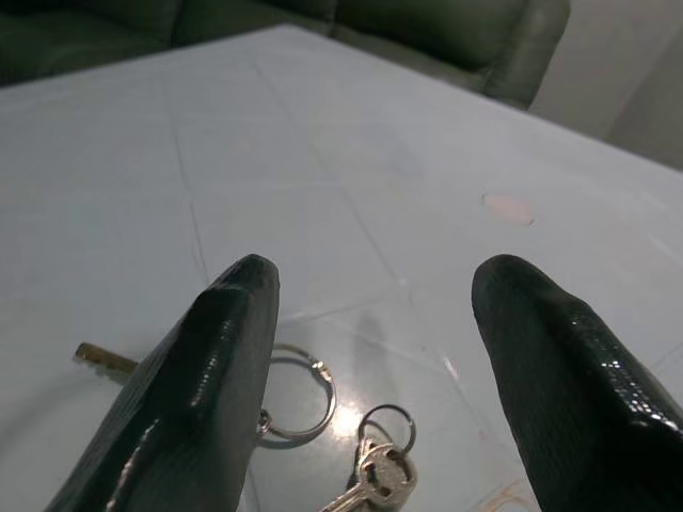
Do you think the surface at column 235, row 121 or the surface at column 49, row 148 is closer to the camera?
Answer:
surface at column 49, row 148
From the camera's point of view, is the surface at column 169, row 91 or the surface at column 34, row 257 farther away?
Answer:
surface at column 169, row 91
what is distance of the surface at column 326, row 146 to the camera
In inches, please. Number only.
Answer:
15.0
Roughly how much farther back than the surface at column 37, row 428 is the surface at column 358, row 154 in inches? Number only.
Answer:
9.7
Distance between the surface at column 326, row 146 and the surface at column 34, row 257 please
In inches, please. Number only.
Answer:
9.6
